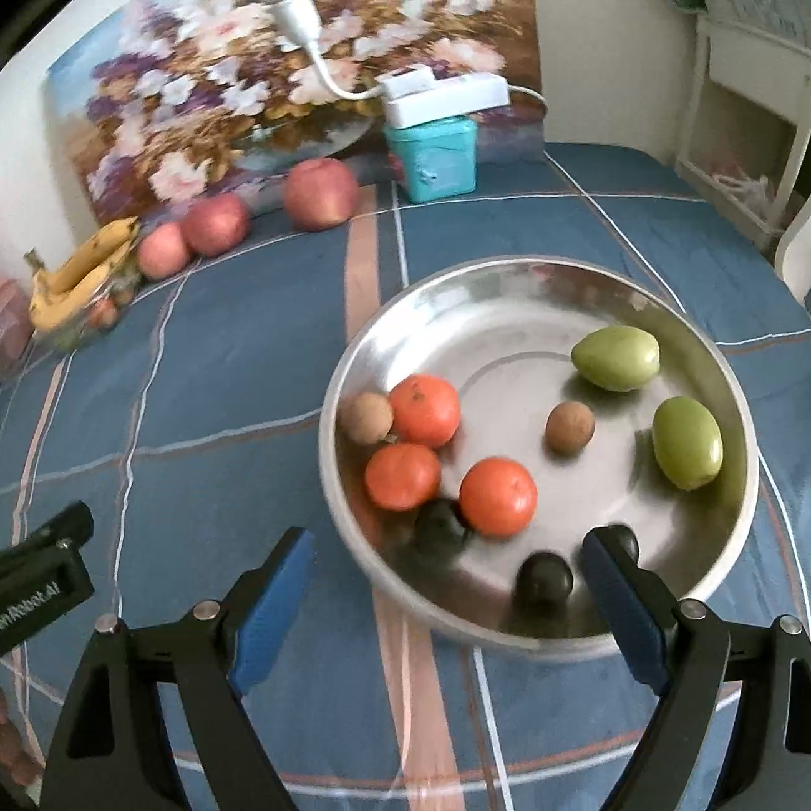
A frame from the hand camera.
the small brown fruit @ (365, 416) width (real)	2.6 cm.
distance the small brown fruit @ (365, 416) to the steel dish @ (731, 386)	19.9 cm.
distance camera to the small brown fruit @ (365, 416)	17.6 cm.
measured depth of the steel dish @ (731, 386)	17.1 cm.
